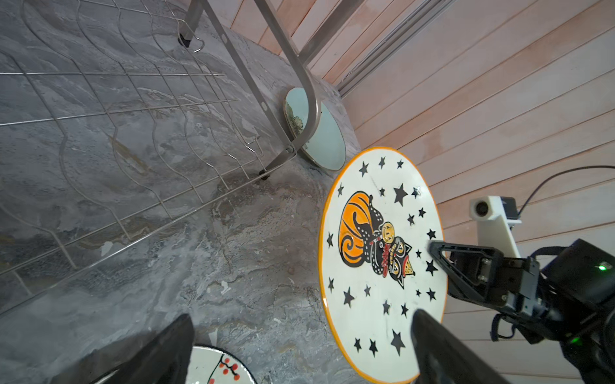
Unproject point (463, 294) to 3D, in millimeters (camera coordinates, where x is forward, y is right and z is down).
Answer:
(287, 202, 125)

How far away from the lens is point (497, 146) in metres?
0.53

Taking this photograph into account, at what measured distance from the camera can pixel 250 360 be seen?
9.41 inches

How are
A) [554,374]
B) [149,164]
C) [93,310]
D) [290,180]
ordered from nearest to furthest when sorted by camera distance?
[93,310] → [149,164] → [290,180] → [554,374]

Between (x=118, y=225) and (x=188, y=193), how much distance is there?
73 mm

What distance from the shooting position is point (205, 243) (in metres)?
0.25

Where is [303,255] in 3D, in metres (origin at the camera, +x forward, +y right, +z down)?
(0.349, -0.008, 0.096)

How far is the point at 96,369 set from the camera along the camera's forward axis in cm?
16.0

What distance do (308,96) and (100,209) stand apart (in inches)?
9.21

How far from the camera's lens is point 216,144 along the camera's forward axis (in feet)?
1.02

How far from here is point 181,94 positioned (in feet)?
0.98

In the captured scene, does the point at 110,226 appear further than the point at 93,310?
Yes

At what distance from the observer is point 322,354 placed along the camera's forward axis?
306 mm

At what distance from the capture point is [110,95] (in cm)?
23.8

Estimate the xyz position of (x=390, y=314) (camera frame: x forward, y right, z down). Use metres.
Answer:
(0.224, 0.084, 0.118)

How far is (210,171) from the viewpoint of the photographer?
0.29m

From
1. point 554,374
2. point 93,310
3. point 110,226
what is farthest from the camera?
point 554,374

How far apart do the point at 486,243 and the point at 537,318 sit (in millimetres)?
92

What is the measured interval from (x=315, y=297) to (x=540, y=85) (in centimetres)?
61.6

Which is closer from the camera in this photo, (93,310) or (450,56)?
(93,310)

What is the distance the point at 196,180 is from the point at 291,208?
154 millimetres

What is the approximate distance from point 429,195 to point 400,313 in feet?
0.47

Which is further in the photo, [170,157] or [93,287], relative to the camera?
[170,157]
